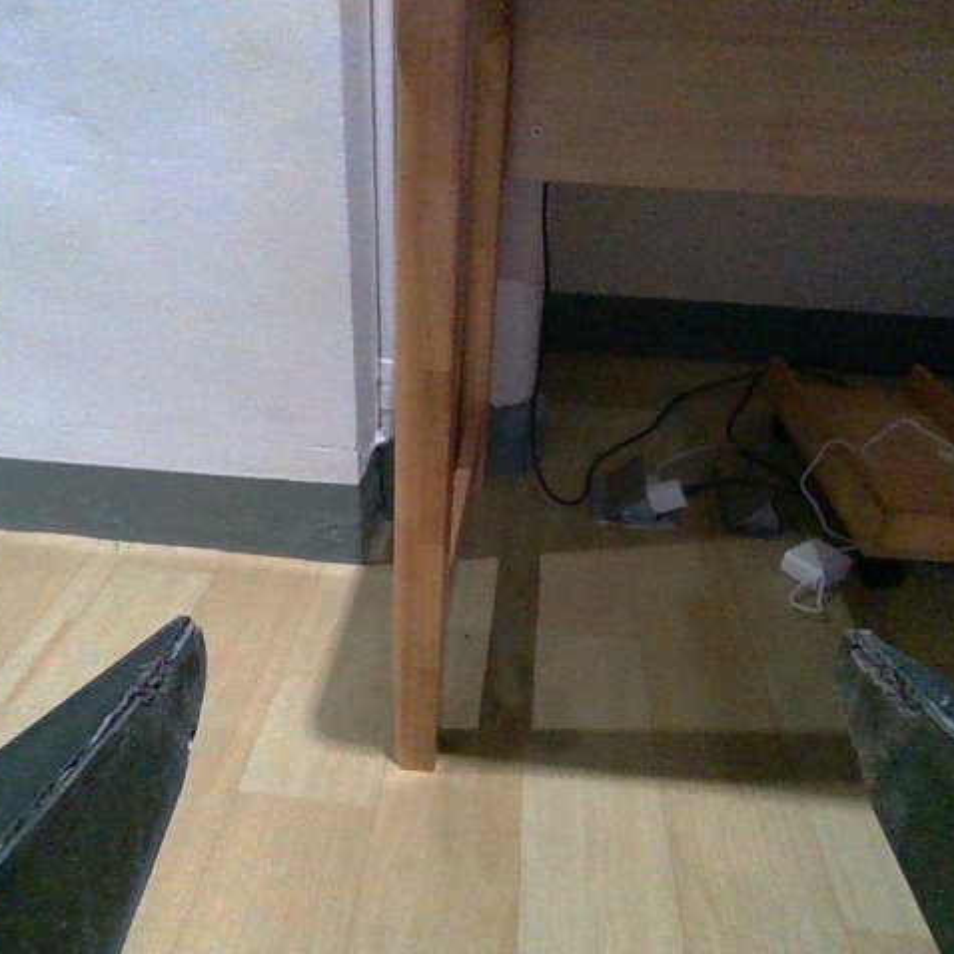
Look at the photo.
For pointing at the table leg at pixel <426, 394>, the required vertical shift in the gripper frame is down.
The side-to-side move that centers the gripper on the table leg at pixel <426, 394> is 2.2 cm to the left.
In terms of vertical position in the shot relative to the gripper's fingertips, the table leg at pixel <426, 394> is further up.
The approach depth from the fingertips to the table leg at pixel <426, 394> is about 37.8 cm.
